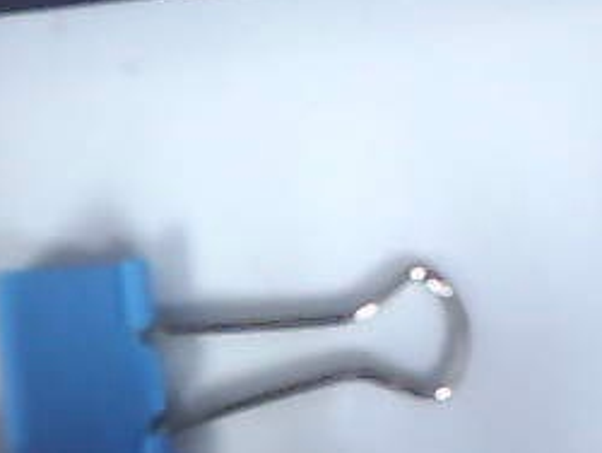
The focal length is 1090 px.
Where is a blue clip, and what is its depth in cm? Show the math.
Location: (83, 379)
Endpoints: (5, 404), (165, 385)
Size in pixels = sqrt((165 - 5)^2 + (404 - 385)^2) = 161 px
Real size ≈ 1.5 cm
Distance from the camera = focal length * real size / size in pixels = 1090 * 1.5 / 161 = 10.2 cm
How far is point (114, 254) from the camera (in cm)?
11.8
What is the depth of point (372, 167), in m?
0.12
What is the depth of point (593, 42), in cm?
12.3
